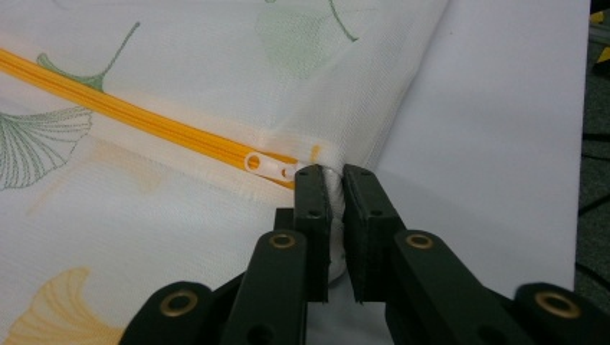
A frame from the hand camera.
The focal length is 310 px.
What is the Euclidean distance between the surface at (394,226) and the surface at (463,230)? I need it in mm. approx 53 millimeters
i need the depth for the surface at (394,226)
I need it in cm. It's 7 centimeters away.
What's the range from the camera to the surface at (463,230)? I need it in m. 0.11 meters or so.
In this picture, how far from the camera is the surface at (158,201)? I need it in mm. Its depth is about 116 millimeters.
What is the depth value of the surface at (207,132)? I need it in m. That's 0.13 meters.
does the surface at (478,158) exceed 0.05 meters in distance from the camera Yes.
